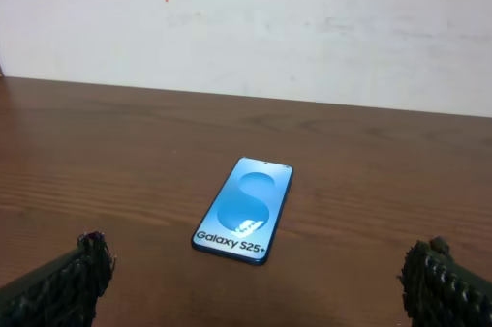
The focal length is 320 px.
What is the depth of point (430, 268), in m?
0.083
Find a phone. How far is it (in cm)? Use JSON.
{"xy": [235, 231], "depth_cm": 30.9}
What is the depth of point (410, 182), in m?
0.408
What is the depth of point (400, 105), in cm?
59.9
